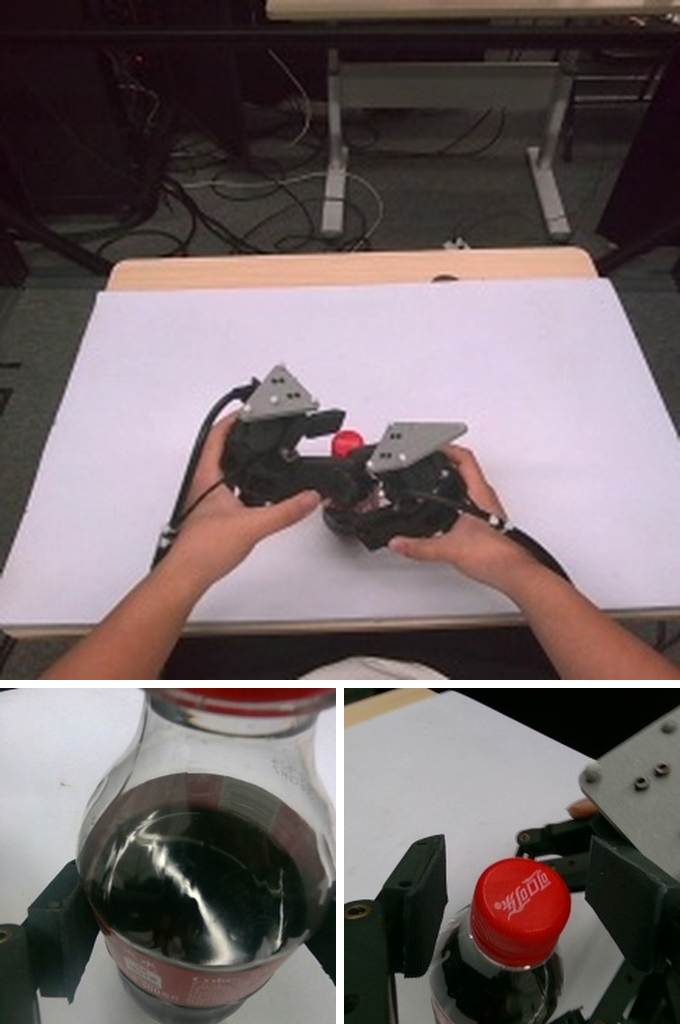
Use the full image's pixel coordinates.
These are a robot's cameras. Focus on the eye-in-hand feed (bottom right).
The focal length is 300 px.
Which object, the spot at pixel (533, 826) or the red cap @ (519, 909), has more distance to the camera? spot at pixel (533, 826)
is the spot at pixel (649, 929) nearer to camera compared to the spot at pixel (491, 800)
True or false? True.
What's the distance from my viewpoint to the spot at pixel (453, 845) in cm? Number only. 34.0
